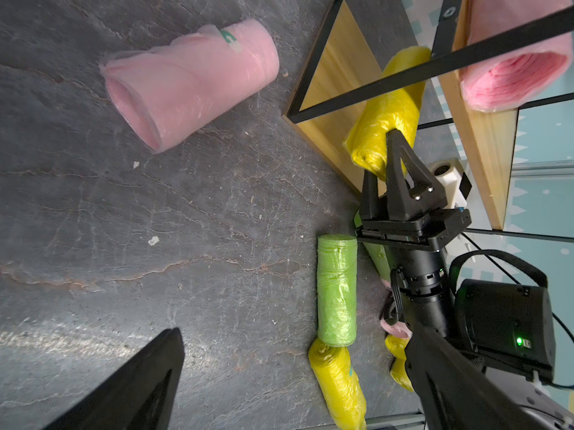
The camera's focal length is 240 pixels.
**Question:** Locate a green roll and estimate the distance from the camera (cm).
**Answer:** (x=337, y=290), 30.8 cm

**Question:** what depth is the pink roll at (x=187, y=81) at
Use cm. Number only.
**Answer:** 17.1

**Question:** Please tell me the depth of the yellow roll at (x=389, y=107) as seen from the camera. Use cm. Number only.
**Answer:** 22.5

**Question:** Distance of point (x=58, y=47) from the lens, in cm? Number only.
**Answer:** 16.1

**Question:** Which sits closer to the camera, point (x=32, y=159) or point (x=333, y=46), in this frame?
**Answer:** point (x=32, y=159)

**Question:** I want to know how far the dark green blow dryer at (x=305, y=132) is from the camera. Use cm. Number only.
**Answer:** No dark green blow dryer visible.

